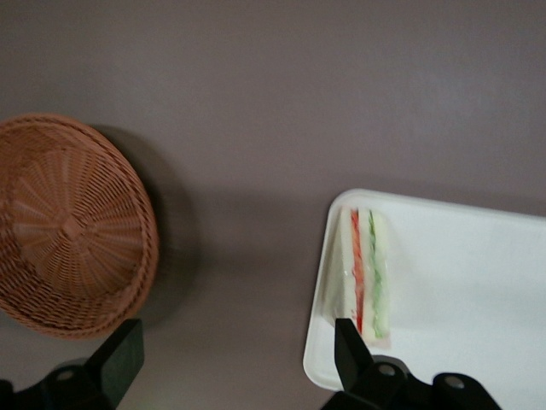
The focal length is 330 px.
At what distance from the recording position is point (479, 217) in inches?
14.41

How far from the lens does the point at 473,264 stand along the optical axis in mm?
376

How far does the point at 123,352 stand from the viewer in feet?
0.408

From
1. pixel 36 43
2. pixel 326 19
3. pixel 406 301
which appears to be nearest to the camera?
pixel 326 19

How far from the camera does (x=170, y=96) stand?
40.9 cm

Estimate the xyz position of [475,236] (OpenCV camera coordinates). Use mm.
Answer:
(225, 30, 370)

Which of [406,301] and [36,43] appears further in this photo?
[36,43]

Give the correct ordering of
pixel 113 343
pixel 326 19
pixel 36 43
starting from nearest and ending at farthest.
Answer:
pixel 113 343, pixel 326 19, pixel 36 43

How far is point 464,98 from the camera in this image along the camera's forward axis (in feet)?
1.144

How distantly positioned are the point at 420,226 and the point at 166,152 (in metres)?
0.322

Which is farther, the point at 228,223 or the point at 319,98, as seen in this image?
the point at 228,223

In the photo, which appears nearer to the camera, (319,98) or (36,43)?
(319,98)

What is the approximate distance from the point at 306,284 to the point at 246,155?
179 millimetres

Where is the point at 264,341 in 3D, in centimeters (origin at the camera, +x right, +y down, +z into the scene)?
(-1.5, 17.9, 44.9)

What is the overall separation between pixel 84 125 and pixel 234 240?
0.727ft

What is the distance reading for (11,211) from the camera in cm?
46.8

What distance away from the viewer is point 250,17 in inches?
14.73

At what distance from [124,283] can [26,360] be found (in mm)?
262

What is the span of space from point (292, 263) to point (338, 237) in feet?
0.226

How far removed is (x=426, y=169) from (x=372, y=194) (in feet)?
0.211

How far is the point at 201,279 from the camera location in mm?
449

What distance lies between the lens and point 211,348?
46.7 centimetres

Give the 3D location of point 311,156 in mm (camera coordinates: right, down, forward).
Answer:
(43, -62, 391)
